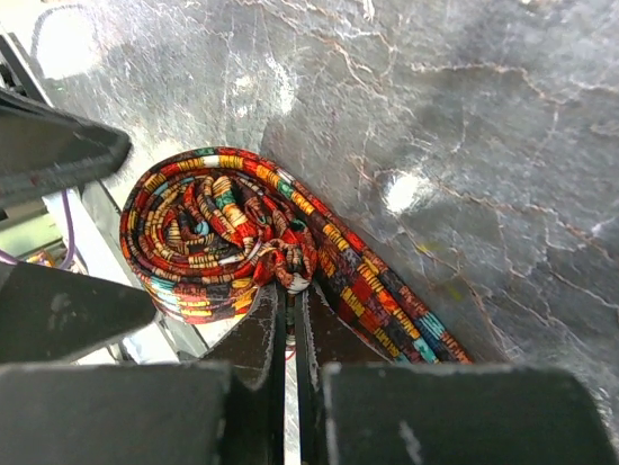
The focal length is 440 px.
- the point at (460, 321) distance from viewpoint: 10.7 cm
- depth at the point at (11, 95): 10.7 cm
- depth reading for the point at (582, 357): 8.5 cm
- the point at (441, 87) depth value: 8.2 cm
